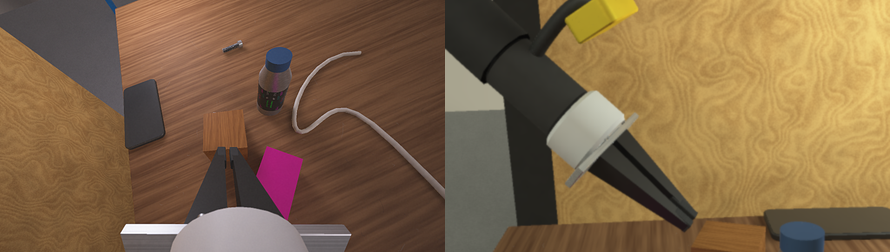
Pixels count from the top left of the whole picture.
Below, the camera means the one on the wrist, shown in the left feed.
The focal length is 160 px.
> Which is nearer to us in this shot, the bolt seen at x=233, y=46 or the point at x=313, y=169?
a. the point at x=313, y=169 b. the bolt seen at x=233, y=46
a.
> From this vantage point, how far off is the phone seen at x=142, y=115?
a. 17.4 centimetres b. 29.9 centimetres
b.
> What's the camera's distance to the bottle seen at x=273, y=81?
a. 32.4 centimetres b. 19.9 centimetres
b.
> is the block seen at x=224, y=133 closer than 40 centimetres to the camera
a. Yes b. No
a.
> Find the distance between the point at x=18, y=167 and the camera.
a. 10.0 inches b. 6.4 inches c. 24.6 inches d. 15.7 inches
d.
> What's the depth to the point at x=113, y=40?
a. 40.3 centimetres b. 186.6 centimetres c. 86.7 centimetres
b.
